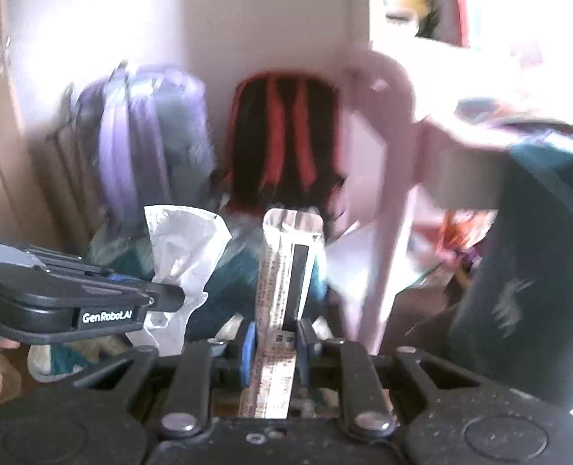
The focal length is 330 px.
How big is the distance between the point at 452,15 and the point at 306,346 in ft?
2.356

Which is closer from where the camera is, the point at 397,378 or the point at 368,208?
the point at 397,378

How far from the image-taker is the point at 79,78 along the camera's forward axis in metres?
0.738

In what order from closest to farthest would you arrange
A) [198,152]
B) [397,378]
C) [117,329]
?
[397,378] < [117,329] < [198,152]

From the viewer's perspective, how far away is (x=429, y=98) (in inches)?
13.23

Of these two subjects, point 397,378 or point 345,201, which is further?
point 345,201

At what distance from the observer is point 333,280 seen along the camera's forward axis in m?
0.797

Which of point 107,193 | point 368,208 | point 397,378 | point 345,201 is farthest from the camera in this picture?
point 368,208

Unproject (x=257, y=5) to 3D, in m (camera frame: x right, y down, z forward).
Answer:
(-0.068, -0.566, 0.672)

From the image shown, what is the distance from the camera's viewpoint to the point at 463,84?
1.551 feet

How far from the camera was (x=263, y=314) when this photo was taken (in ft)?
0.455

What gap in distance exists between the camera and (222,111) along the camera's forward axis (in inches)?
31.76

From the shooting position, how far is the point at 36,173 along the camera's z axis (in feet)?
2.692

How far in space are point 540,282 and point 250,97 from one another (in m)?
0.721

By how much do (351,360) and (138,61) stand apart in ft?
3.017

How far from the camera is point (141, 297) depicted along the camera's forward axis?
0.153m

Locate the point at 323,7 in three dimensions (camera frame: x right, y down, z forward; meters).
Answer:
(0.096, -0.561, 0.672)

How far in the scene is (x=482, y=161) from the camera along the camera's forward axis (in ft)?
0.969

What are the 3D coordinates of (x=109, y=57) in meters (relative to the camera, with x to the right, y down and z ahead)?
(-0.484, -0.494, 0.720)

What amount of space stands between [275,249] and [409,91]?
0.968 ft

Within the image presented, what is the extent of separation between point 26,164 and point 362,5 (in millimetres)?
1042

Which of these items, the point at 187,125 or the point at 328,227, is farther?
the point at 328,227

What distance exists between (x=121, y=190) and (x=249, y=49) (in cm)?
46.1
